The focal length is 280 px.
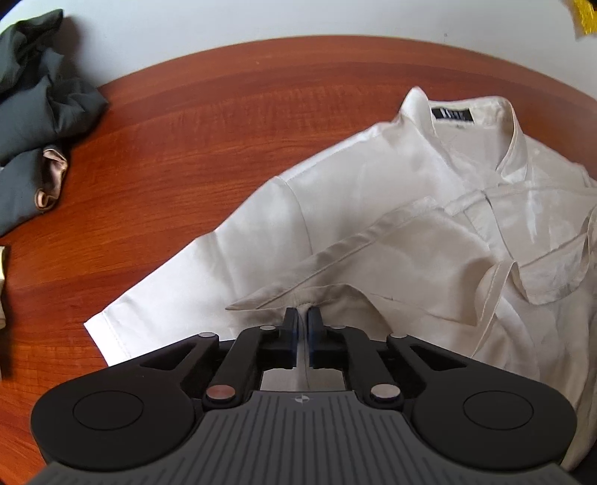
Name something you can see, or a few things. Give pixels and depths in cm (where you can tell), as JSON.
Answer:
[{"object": "wooden table", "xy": [224, 112], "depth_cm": 26.3}, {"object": "white short-sleeved shirt", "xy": [373, 209], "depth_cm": 20.7}, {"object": "pale cloth", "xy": [1, 314]}, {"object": "crumpled dark grey garment", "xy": [34, 131]}]

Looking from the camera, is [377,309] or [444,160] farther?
[444,160]

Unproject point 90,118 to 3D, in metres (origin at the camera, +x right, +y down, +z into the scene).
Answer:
(-0.272, -0.166, 0.253)

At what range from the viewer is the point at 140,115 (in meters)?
0.27

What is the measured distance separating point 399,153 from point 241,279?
0.17 meters

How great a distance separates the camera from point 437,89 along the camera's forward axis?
293 millimetres

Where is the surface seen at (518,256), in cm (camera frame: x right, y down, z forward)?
(18.6, 0.7, 18.8)

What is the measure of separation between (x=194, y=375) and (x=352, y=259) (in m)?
0.14

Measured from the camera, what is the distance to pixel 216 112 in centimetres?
26.4

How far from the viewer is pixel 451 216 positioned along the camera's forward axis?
187 mm

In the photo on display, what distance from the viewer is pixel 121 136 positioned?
257mm

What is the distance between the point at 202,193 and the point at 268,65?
0.709 feet

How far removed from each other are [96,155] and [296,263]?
0.27 meters

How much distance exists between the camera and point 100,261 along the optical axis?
191 mm

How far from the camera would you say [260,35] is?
34.0 cm

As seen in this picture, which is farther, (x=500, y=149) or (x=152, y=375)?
(x=500, y=149)

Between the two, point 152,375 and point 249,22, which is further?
point 249,22

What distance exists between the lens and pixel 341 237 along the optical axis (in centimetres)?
19.6
